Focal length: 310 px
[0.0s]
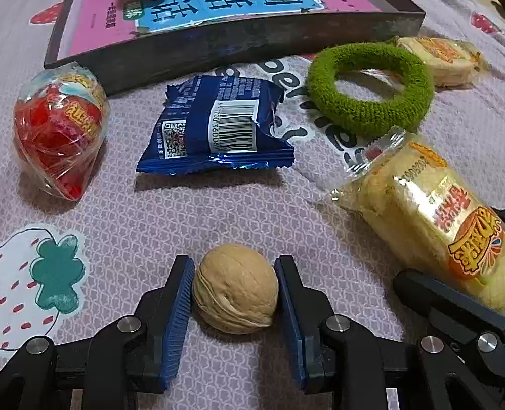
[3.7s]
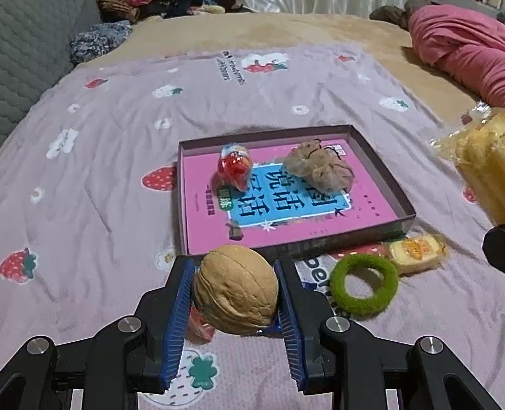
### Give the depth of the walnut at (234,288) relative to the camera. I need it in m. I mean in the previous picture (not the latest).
The depth is 0.100 metres.

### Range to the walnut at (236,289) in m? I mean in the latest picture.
0.101 metres from the camera.

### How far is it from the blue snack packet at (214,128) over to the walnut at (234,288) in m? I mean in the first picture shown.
It comes to 0.071 metres.

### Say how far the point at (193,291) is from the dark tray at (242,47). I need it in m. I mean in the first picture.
~0.159 metres

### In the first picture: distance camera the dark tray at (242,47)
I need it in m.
Depth: 0.190 metres.

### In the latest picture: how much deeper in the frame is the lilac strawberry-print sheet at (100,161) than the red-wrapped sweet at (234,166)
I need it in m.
0.067 metres, approximately.

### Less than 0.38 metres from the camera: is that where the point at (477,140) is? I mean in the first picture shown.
Yes.

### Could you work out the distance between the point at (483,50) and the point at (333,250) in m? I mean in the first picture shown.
I get 0.291 metres.

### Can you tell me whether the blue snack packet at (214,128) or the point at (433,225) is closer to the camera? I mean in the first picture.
Closer: the point at (433,225)

